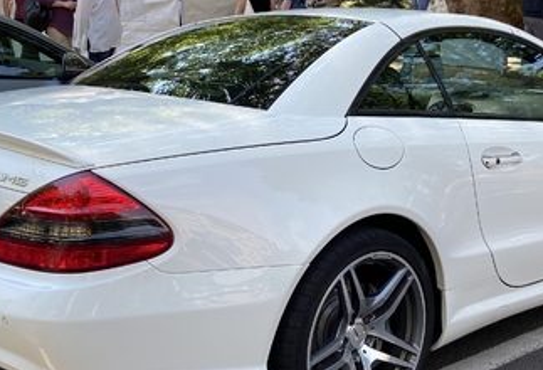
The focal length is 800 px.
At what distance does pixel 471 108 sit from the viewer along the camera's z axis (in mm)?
3111

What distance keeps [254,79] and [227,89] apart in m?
0.10

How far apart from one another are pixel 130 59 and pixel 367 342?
1657mm

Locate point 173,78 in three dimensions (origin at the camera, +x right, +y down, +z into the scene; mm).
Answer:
(-377, -413, 3086)

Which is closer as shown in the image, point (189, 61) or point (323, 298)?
point (323, 298)

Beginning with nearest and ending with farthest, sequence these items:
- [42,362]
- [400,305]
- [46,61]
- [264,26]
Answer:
[42,362] → [400,305] → [264,26] → [46,61]

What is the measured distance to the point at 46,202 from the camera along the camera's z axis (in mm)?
2170

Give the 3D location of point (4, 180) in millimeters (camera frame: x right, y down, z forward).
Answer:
(-761, -12, 2281)

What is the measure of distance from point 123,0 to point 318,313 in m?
12.2

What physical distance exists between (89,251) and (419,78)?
4.89ft

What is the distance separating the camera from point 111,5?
8.06 metres

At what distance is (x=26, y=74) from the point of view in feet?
15.1

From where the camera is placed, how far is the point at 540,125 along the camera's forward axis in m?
3.28

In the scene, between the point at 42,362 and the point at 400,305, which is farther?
the point at 400,305

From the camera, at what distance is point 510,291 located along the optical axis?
315 centimetres

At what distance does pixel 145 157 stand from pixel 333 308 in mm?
813

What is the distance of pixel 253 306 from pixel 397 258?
2.07 ft

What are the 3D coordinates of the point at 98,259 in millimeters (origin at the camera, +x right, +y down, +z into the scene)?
(-462, 199, 2140)

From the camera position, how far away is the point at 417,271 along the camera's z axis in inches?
109

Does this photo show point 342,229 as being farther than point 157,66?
No

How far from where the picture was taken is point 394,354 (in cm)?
284

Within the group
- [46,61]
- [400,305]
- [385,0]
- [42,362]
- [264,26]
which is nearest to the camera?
[42,362]

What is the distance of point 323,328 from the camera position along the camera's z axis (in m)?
2.59
